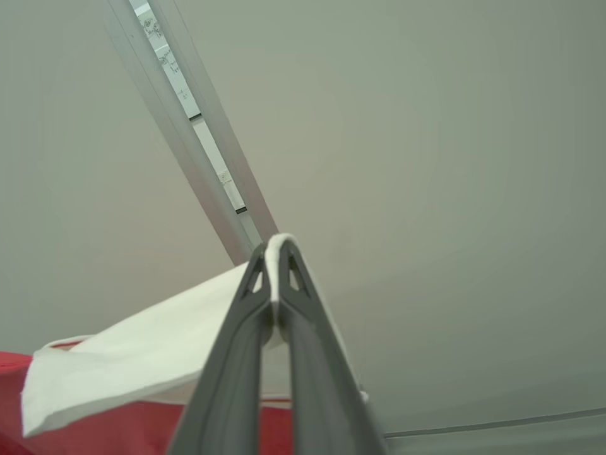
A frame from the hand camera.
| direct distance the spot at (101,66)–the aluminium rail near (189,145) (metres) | 0.143 |
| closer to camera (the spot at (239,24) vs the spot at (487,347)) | spot at (239,24) |
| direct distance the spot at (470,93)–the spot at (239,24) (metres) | 0.277 |
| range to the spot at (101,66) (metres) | 0.353 |
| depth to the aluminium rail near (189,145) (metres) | 0.398 |
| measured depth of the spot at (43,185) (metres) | 0.396 |
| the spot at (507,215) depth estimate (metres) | 0.430 |
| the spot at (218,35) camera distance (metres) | 0.353 |
